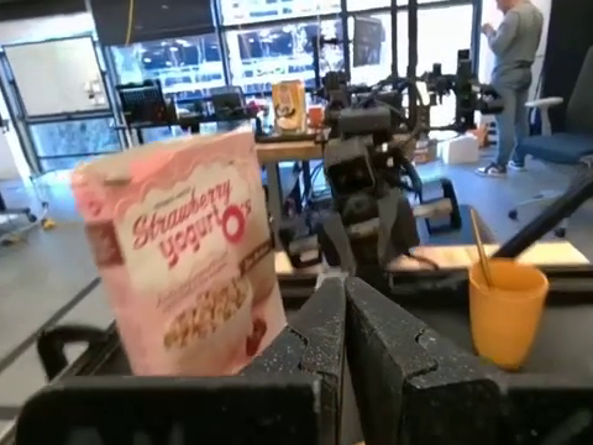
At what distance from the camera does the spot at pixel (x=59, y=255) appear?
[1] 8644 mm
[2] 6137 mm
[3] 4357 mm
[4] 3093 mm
[4]
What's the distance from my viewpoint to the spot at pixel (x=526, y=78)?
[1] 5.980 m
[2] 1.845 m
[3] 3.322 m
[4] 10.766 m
[3]
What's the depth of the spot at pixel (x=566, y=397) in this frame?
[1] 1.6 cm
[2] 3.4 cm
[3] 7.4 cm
[2]
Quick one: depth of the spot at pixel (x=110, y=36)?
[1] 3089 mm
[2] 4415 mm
[2]
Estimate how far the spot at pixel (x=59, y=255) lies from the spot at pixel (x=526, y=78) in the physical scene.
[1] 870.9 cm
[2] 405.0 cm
[2]
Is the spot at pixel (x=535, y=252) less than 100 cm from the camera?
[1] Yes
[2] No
[1]
